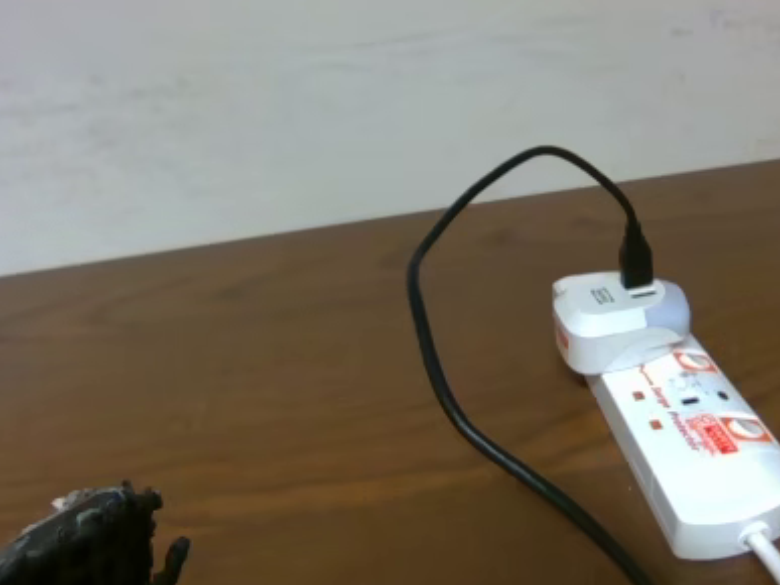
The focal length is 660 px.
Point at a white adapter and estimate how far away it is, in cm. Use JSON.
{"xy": [621, 325], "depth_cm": 33.8}
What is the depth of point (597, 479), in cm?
31.5
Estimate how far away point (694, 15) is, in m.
0.568
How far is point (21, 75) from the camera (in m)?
0.516
